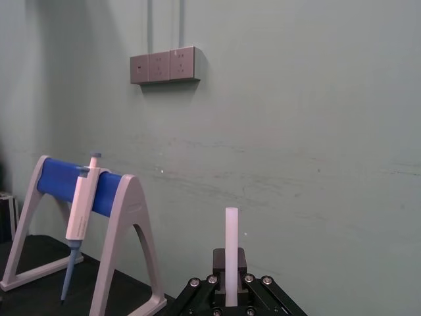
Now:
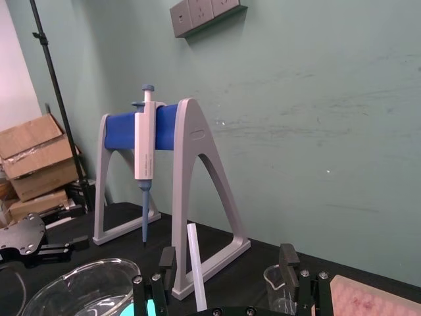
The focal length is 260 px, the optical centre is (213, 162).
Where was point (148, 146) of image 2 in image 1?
[85, 209]
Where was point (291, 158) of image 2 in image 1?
[217, 216]
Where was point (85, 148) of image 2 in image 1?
[6, 155]
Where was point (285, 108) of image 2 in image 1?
[218, 172]
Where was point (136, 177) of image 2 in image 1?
[67, 236]
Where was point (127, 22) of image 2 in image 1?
[85, 51]
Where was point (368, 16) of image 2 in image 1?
[289, 120]
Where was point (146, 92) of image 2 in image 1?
[92, 158]
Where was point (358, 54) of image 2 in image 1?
[279, 146]
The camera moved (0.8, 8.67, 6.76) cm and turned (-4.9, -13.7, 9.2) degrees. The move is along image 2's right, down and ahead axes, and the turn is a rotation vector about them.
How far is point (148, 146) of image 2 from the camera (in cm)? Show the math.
In image 1: (85, 209)
Lens distortion: small
Without the rotation = (85, 209) rotated by (4.9, 13.7, -9.2) degrees = (163, 197)
Shift in y = 197 - 146 = 51 px
Pixels from centre = 197 - 162 = 35 px
Depth = (focal length × move down - pixels from centre × move ahead) / shift = (260 × 8.67 - 35 × 6.76) / 51 = (2254.2 - 236.6) / 51 = 2017.6 / 51 = 39.6 cm
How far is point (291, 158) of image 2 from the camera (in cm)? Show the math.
In image 1: (217, 216)
Lens distortion: small
Without the rotation = (217, 216) rotated by (4.9, 13.7, -9.2) degrees = (287, 188)
Shift in y = 188 - 158 = 30 px
Pixels from centre = 188 - 162 = 26 px
Depth = (focal length × move down - pixels from centre × move ahead) / shift = (260 × 8.67 - 26 × 6.76) / 30 = (2254.2 - 175.76) / 30 = 2078.44 / 30 = 69.3 cm
